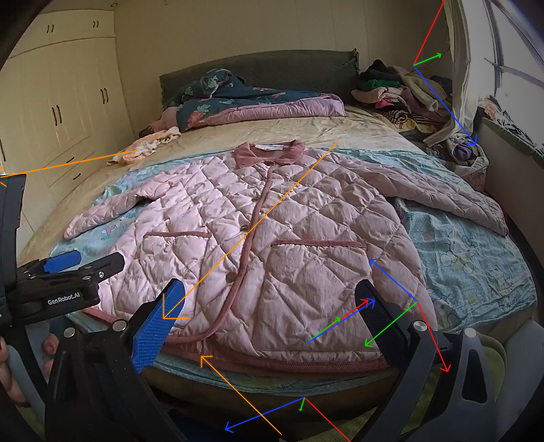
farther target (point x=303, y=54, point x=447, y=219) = point x=303, y=54
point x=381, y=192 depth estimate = 0.4m
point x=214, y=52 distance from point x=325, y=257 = 2.5m
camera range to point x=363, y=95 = 1.5m
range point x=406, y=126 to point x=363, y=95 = 0.5m
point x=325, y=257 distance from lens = 0.3m
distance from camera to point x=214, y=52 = 1.7m
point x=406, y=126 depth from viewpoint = 1.3m
